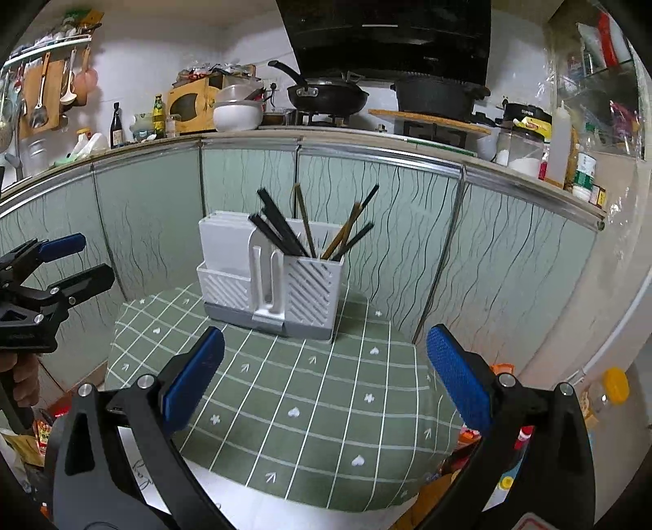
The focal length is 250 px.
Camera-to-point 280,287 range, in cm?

~37.8 cm

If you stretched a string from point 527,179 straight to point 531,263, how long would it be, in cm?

~21.1 cm

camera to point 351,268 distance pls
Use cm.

~74.3 cm

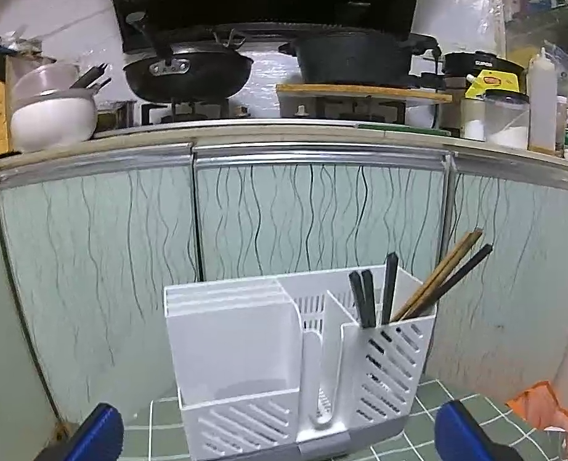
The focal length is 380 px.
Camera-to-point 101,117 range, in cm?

~81.0 cm

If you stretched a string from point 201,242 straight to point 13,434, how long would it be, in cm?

~62.2 cm

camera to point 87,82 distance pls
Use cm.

~63.4 cm

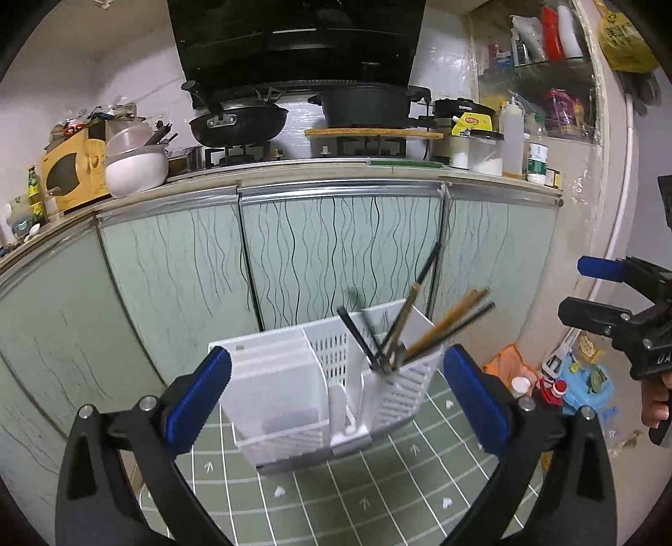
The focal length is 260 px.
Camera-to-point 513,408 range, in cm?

~6.1 cm

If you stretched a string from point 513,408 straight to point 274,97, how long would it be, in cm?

~83.4 cm

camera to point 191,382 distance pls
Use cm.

~7.7 cm

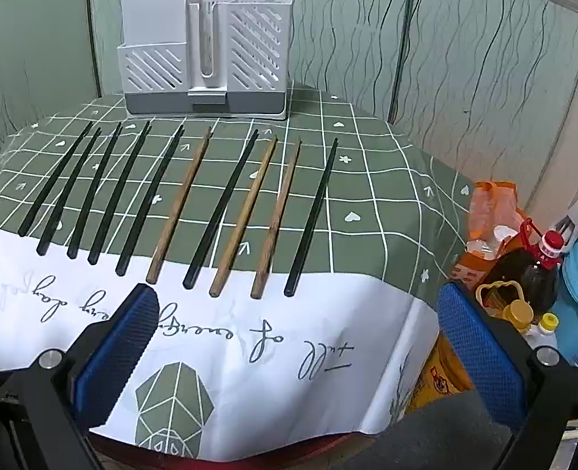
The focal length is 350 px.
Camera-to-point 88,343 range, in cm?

~7.6 cm

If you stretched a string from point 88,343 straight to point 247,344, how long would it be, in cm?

~15.1 cm

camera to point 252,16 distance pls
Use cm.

~35.7 cm

